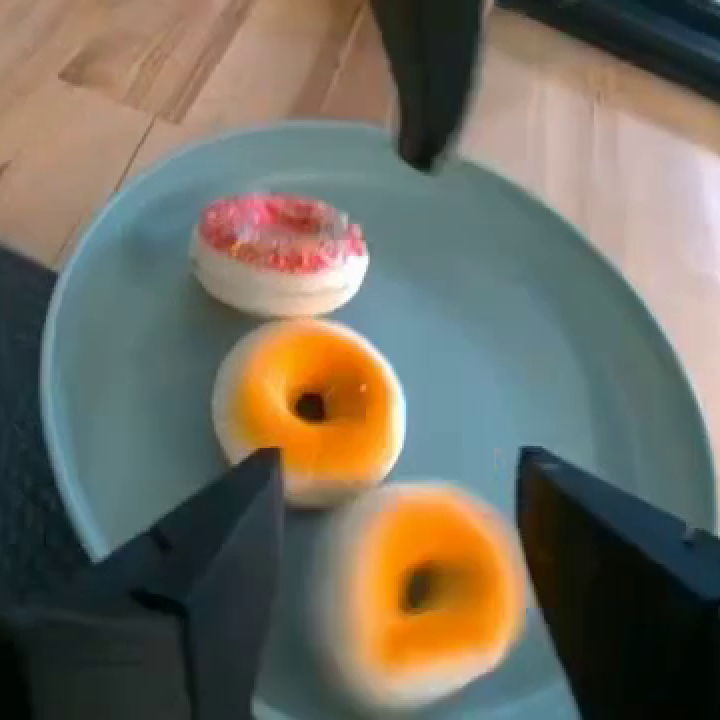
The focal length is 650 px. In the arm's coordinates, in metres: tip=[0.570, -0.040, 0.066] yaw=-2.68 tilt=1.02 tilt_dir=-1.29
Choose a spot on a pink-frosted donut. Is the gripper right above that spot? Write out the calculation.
Pink-frosted donut: at (279, 247)
Going straight down, the gripper lands at: (347, 544)
Error right in the image ≈ -0.022 m
Error up in the image ≈ 0.073 m
Image right, in the arm's axes = (cos(yaw), sin(yaw)) = (cos(-2.68), sin(-2.68)) = (-0.895, -0.445)
Image up, in the arm's axes = (-sin(yaw), cos(yaw)) = (0.445, -0.895)
Move = error right × image right + error up × image up = -0.022 × (-0.895, -0.445) + 0.073 × (0.445, -0.895) = (0.052, -0.056) m
New position = tip + move = (0.570, -0.040) + (0.052, -0.056) = (0.622, -0.096) m
Distance to move = √(0.052² + (-0.056)²) = 0.076 m
Lined up (within 0.02 m)? 0.076 ≥ 0.02, so no
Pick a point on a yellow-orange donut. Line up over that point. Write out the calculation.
Yellow-orange donut: at (309, 399)
Going straight down, the gripper lands at: (347, 544)
Error right in the image ≈ -0.009 m
Error up in the image ≈ 0.039 m
Image right, in the arm's axes = (cos(yaw), sin(yaw)) = (cos(-2.68), sin(-2.68)) = (-0.895, -0.445)
Image up, in the arm's axes = (-sin(yaw), cos(yaw)) = (0.445, -0.895)
Move = error right × image right + error up × image up = -0.009 × (-0.895, -0.445) + 0.039 × (0.445, -0.895) = (0.025, -0.031) m
New position = tip + move = (0.570, -0.040) + (0.025, -0.031) = (0.595, -0.071) m
Distance to move = √(0.025² + (-0.031)²) = 0.040 m
Lined up to begin with (within 0.02 m)? 0.040 ≥ 0.02, so no
